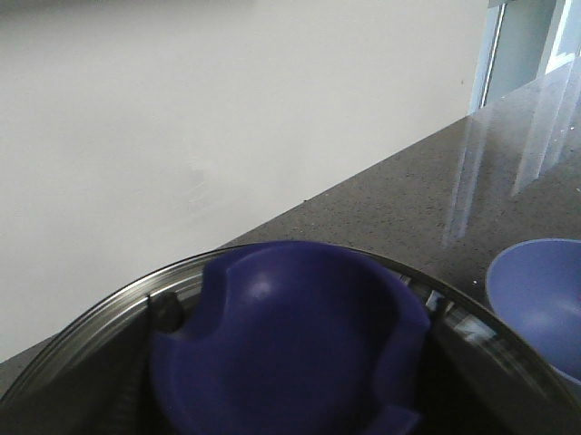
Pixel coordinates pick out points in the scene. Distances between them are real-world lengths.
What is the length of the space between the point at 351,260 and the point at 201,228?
1.178 feet

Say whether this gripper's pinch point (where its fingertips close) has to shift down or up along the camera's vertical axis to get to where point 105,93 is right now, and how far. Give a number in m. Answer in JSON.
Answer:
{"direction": "up", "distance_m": 0.112}

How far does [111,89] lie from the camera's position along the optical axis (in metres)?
0.34

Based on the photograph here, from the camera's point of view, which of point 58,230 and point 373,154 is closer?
point 58,230

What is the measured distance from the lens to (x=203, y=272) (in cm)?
11.2

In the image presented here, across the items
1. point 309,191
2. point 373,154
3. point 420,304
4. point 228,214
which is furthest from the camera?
point 373,154

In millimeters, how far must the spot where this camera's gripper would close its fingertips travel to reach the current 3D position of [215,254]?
78

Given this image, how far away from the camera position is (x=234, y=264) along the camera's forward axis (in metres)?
0.11

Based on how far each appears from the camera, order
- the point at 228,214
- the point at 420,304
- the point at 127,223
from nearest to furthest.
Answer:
the point at 420,304 → the point at 127,223 → the point at 228,214

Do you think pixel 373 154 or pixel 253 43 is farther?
pixel 373 154

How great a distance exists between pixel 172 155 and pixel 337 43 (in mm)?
214

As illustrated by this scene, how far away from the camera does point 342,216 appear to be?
1.723 feet

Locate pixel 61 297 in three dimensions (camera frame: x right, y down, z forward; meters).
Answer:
(-0.196, 0.084, 0.385)

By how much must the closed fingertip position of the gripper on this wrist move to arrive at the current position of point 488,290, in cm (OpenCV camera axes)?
(14.7, 3.5, 21.8)

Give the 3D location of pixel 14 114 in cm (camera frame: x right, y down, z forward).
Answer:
(-18.6, -5.7, 30.4)

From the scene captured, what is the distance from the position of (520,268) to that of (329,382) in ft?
1.10

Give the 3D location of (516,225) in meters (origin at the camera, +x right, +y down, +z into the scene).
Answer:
(0.254, 0.029, 0.506)

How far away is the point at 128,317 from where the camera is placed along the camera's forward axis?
169 mm

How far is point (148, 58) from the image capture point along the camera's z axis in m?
0.35

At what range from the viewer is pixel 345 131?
548 mm

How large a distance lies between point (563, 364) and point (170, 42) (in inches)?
15.65

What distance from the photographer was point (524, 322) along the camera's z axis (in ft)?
1.23

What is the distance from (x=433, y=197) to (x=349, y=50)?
8.08 inches

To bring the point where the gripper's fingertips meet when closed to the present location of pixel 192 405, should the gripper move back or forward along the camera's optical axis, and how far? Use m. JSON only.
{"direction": "back", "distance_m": 0.029}

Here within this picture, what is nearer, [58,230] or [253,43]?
[58,230]

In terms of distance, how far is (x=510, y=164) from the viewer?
614mm

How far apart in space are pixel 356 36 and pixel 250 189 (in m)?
0.20
